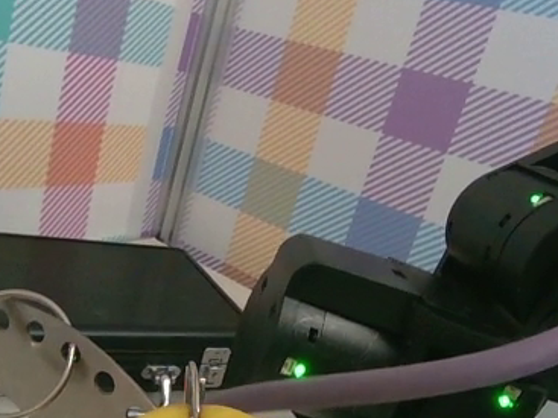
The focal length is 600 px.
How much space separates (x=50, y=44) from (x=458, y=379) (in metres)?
0.67

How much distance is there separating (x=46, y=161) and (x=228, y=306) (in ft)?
1.08

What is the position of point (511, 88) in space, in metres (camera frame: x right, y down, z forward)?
(0.268, -0.140, 0.742)

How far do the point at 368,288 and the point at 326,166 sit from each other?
0.63 metres

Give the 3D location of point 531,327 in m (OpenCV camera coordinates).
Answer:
(0.092, 0.044, 0.234)

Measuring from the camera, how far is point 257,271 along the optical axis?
926 millimetres

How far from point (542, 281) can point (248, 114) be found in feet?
2.36

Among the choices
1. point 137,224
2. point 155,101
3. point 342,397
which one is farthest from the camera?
point 137,224

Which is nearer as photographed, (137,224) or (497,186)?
(497,186)

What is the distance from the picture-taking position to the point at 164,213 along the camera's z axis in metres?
0.97

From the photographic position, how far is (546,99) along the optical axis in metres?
0.72

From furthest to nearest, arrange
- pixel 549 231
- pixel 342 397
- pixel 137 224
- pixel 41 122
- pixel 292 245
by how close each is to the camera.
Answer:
1. pixel 137 224
2. pixel 41 122
3. pixel 292 245
4. pixel 549 231
5. pixel 342 397

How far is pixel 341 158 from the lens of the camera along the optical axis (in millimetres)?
850

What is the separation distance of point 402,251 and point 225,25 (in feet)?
1.38

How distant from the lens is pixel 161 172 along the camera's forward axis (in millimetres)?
954

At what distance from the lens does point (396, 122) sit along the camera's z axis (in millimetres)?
810

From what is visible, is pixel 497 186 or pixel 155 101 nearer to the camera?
pixel 497 186

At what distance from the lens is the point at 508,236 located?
24.7 cm

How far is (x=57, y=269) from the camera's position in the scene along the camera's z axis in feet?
1.82

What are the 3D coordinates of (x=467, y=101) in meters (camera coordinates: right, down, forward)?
(0.226, -0.131, 0.767)

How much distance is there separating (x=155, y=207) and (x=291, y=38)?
342mm

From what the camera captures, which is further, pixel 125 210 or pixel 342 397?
pixel 125 210

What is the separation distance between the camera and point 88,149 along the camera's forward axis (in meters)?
0.80
